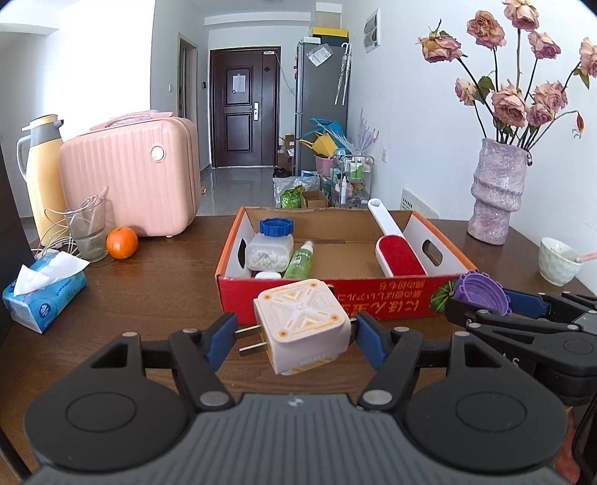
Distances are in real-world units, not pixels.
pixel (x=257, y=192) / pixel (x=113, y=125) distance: 2956 millimeters.
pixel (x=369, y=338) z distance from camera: 118 millimeters.
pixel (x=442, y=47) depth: 307 millimeters.
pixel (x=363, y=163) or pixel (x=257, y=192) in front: Pixel (x=363, y=163).
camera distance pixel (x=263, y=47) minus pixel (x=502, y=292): 3531 millimeters.
